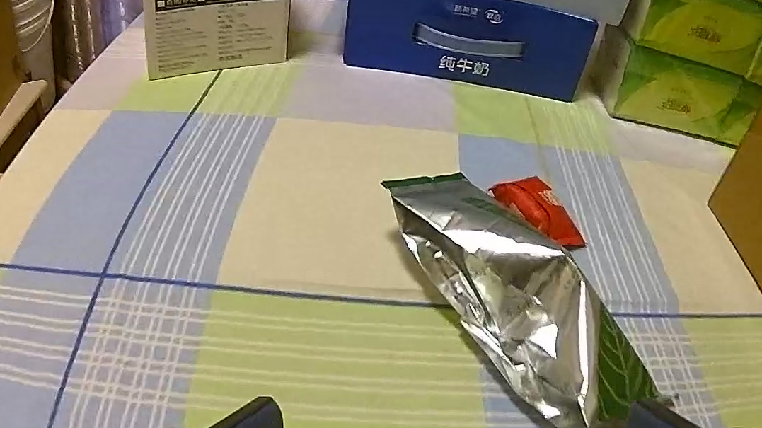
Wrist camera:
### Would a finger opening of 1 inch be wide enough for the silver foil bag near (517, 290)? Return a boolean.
false

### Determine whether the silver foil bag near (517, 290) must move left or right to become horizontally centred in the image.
left

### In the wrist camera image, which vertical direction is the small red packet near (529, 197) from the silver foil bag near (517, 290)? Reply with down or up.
up

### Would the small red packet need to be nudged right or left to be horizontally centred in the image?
left

